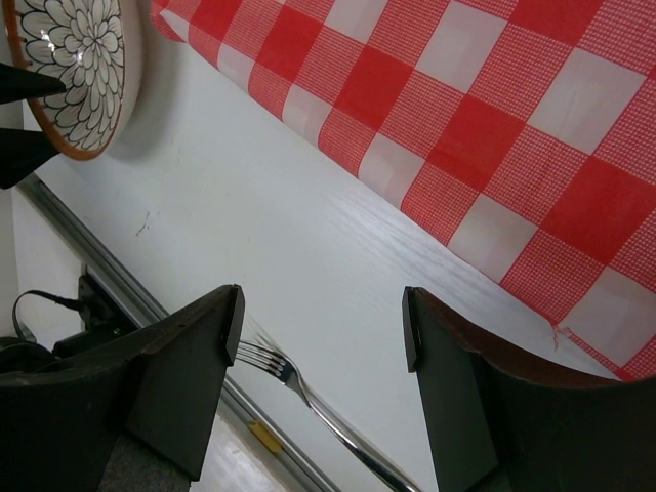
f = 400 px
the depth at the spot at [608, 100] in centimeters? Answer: 15.0 centimeters
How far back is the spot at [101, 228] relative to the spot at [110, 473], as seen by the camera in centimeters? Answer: 37.3 centimeters
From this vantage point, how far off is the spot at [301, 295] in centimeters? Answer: 28.8 centimeters
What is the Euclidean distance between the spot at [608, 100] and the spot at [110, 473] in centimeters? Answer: 18.9 centimeters
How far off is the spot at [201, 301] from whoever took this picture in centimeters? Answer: 12.3 centimeters
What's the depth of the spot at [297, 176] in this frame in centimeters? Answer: 26.3 centimeters
